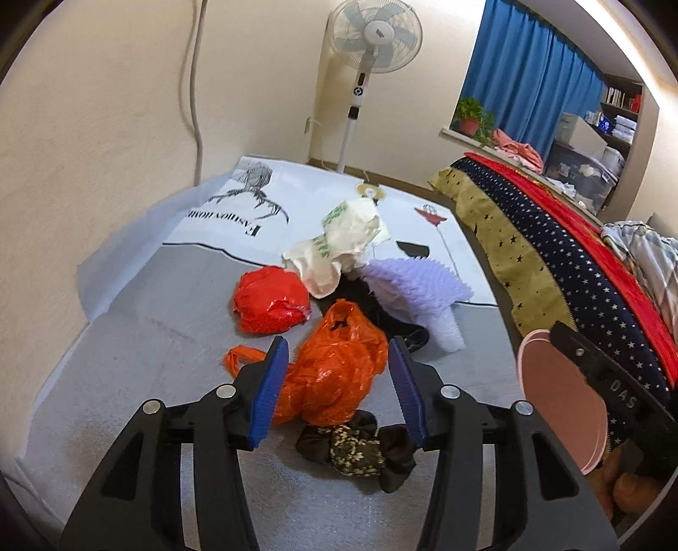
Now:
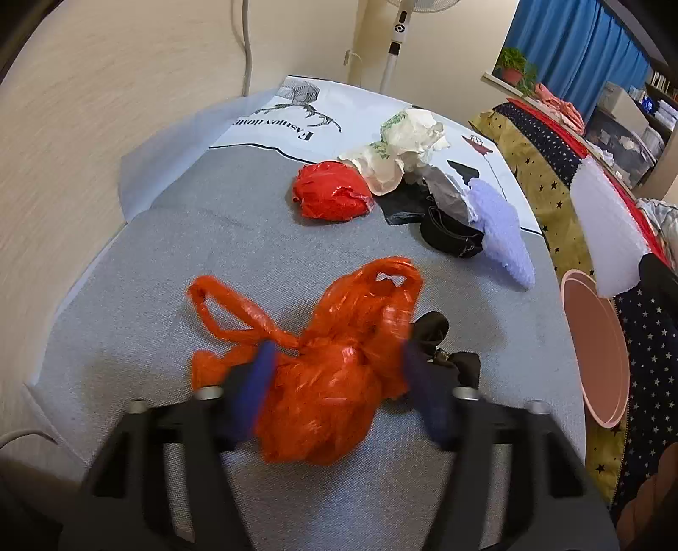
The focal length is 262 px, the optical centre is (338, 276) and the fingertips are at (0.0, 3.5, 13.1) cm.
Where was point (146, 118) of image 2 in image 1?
[99, 221]
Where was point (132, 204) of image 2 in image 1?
[93, 305]
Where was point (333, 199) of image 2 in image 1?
[269, 314]
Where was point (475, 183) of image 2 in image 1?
[422, 266]
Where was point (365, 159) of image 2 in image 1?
[305, 260]
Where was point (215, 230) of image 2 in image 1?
[165, 343]
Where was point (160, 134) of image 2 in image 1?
[113, 237]
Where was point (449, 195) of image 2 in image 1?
[389, 292]
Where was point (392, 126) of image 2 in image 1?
[332, 221]
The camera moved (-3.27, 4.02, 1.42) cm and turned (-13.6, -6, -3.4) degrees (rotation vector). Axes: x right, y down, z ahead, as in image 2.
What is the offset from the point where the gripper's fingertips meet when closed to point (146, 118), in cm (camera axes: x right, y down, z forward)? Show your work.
Same point in image 1: (99, 221)
Lens distortion: too large to triangulate
Depth by eye ≈ 15.9 cm
Right of the camera ≈ -17.9 cm
Down from the camera ≈ -14.8 cm
From the fingertips = (right, down, depth) − fingertips = (-17.9, -14.8, 15.9) − (0.0, 3.5, 13.1) = (-17.9, -18.3, 2.8) cm
Between the fingers? no
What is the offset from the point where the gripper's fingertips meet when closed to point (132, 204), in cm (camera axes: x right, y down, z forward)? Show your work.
Same point in image 1: (93, 305)
Lens distortion: too large to triangulate
Depth by eye ≈ 18.4 cm
Right of the camera ≈ -19.6 cm
Down from the camera ≈ -6.8 cm
From the fingertips = (right, down, depth) − fingertips = (-19.6, -6.8, 18.4) − (0.0, 3.5, 13.1) = (-19.6, -10.3, 5.3) cm
Between the fingers? no
